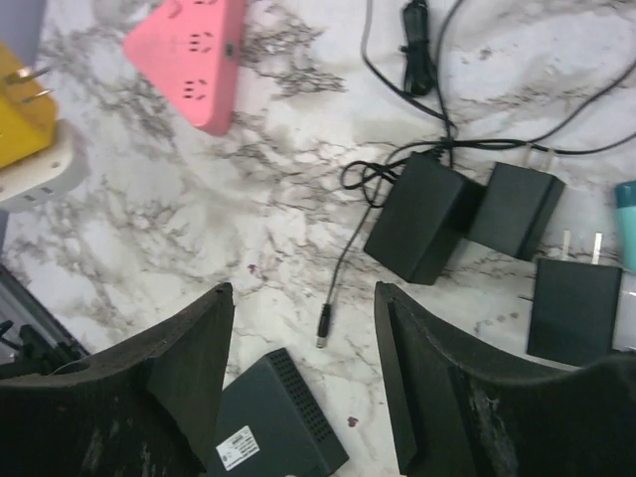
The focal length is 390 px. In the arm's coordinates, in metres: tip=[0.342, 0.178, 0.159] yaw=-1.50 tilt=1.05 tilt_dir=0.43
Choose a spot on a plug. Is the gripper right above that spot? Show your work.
Plug: pixel (574, 302)
Spot straight below the gripper: (422, 282)
Offset right in the picture ≈ 0.089 m
Offset up in the picture ≈ -0.008 m
Picture right, in the arm's axes = (cos(yaw), sin(yaw)) = (cos(-1.50), sin(-1.50)) = (0.071, -0.997)
Picture up, in the arm's axes = (-sin(yaw), cos(yaw)) = (0.997, 0.071)
Move = offset right × picture right + offset up × picture up = 0.089 × (0.071, -0.997) + (-0.008) × (0.997, 0.071) = (-0.002, -0.089) m
Target = tip + move = (0.342, 0.178) + (-0.002, -0.089) = (0.340, 0.089) m
Length of the move = √((-0.002)² + (-0.089)²) = 0.089 m
Lined up (within 0.02 m)? 0.089 ≥ 0.02, so no
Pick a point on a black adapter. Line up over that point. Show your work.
Black adapter: pixel (522, 198)
Spot straight below the gripper: (422, 282)
Offset right in the picture ≈ 0.067 m
Offset up in the picture ≈ 0.047 m
Picture right, in the arm's axes = (cos(yaw), sin(yaw)) = (cos(-1.50), sin(-1.50)) = (0.071, -0.997)
Picture up, in the arm's axes = (-sin(yaw), cos(yaw)) = (0.997, 0.071)
Move = offset right × picture right + offset up × picture up = 0.067 × (0.071, -0.997) + 0.047 × (0.997, 0.071) = (0.052, -0.063) m
Target = tip + move = (0.342, 0.178) + (0.052, -0.063) = (0.394, 0.115) m
Length of the move = √(0.052² + (-0.063)²) = 0.082 m
Lined up to begin with (within 0.02 m)? 0.082 ≥ 0.02, so no
